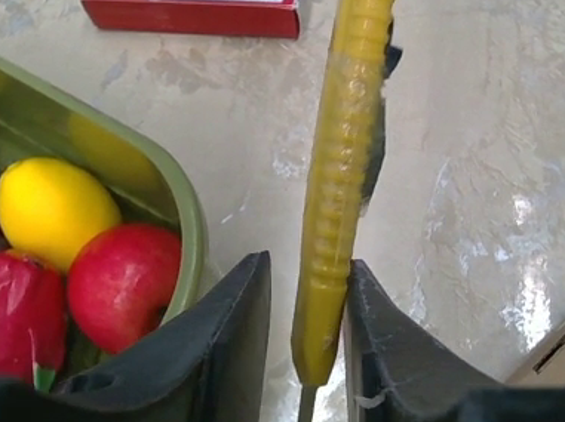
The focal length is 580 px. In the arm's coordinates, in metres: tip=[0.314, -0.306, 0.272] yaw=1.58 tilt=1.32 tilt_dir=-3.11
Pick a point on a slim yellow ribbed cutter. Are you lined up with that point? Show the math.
Slim yellow ribbed cutter: at (349, 107)
Where the gripper would land, going straight down: (366, 393)
Error right in the picture ≈ 0.016 m (as if seen from straight overhead; perspective puts the point's pixel left of the landing spot)
Error up in the picture ≈ 0.016 m
Picture right, in the arm's axes = (cos(yaw), sin(yaw)) = (cos(1.58), sin(1.58)) = (-0.009, 1.000)
Picture up, in the arm's axes = (-sin(yaw), cos(yaw)) = (-1.000, -0.009)
Move = error right × picture right + error up × picture up = 0.016 × (-0.009, 1.000) + 0.016 × (-1.000, -0.009) = (-0.016, 0.016) m
Goal = tip + move = (0.314, -0.306) + (-0.016, 0.016) = (0.298, -0.290) m
Distance to move = √((-0.016)² + 0.016²) = 0.023 m
Lined up (within 0.02 m)? 0.023 ≥ 0.02, so no
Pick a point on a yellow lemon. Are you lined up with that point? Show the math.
Yellow lemon: at (52, 206)
Where the gripper would land, going straight down: (366, 393)
Error right in the picture ≈ -0.178 m
Error up in the picture ≈ 0.097 m
Picture right, in the arm's axes = (cos(yaw), sin(yaw)) = (cos(1.58), sin(1.58)) = (-0.009, 1.000)
Picture up, in the arm's axes = (-sin(yaw), cos(yaw)) = (-1.000, -0.009)
Move = error right × picture right + error up × picture up = -0.178 × (-0.009, 1.000) + 0.097 × (-1.000, -0.009) = (-0.095, -0.179) m
Goal = tip + move = (0.314, -0.306) + (-0.095, -0.179) = (0.219, -0.485) m
Distance to move = √((-0.095)² + (-0.179)²) = 0.203 m
Lined up (within 0.02 m)? 0.203 ≥ 0.02, so no
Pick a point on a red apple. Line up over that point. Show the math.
Red apple: at (122, 277)
Where the gripper would land, going straight down: (366, 393)
Error right in the picture ≈ -0.126 m
Error up in the picture ≈ 0.050 m
Picture right, in the arm's axes = (cos(yaw), sin(yaw)) = (cos(1.58), sin(1.58)) = (-0.009, 1.000)
Picture up, in the arm's axes = (-sin(yaw), cos(yaw)) = (-1.000, -0.009)
Move = error right × picture right + error up × picture up = -0.126 × (-0.009, 1.000) + 0.050 × (-1.000, -0.009) = (-0.049, -0.126) m
Goal = tip + move = (0.314, -0.306) + (-0.049, -0.126) = (0.265, -0.432) m
Distance to move = √((-0.049)² + (-0.126)²) = 0.135 m
Lined up before moving (within 0.02 m)? 0.135 ≥ 0.02, so no
